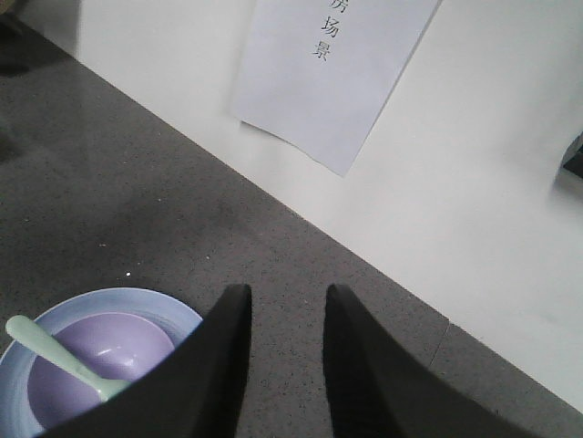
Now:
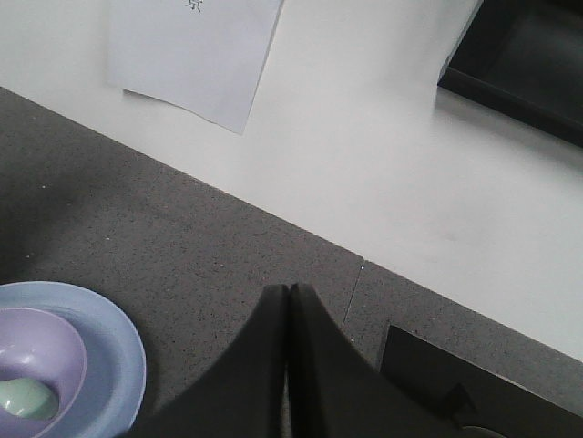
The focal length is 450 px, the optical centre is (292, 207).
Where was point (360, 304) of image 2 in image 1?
[440, 369]
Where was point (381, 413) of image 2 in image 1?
on the gripper
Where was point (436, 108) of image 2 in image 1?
[555, 184]
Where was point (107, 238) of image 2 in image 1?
[206, 257]
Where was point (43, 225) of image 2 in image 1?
[154, 236]
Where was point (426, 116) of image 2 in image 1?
[543, 190]
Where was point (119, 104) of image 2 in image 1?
[235, 133]
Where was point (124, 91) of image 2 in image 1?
[242, 122]
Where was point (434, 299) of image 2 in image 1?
[520, 380]
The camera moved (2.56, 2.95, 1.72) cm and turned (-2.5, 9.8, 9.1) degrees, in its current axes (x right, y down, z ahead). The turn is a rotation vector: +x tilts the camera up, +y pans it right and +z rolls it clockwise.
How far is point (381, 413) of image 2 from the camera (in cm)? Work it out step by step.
In image 1: it moves with the camera, so can't triangulate
Depth by eye ≈ 6.3 cm
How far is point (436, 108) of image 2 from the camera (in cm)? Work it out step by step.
In image 1: (555, 184)
Lens distortion: small
Corrected for the turn = (555, 184) rotated by (2.5, -9.8, -9.1) degrees = (454, 134)
Shift in y = 134 - 108 = 26 px
Pixels from centre = 134 - 207 = -73 px
Depth = (focal length · move down - pixels from centre · move ahead) / shift = (450 · 2.95 - (-73) · 1.72) / 26 = (1327.5 - (-125.56)) / 26 = 1453.06 / 26 = 55.9 cm
